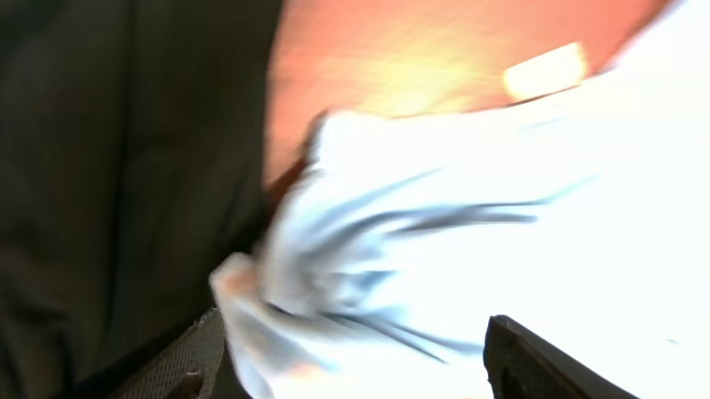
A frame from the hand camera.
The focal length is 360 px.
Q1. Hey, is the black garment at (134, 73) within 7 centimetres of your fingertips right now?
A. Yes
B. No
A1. B

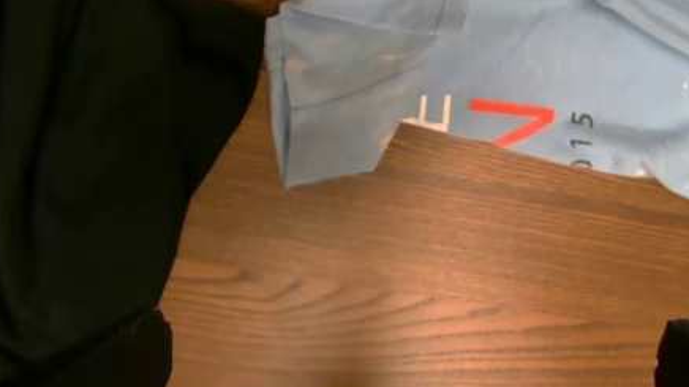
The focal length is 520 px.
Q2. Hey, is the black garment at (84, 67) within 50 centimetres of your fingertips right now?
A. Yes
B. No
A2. A

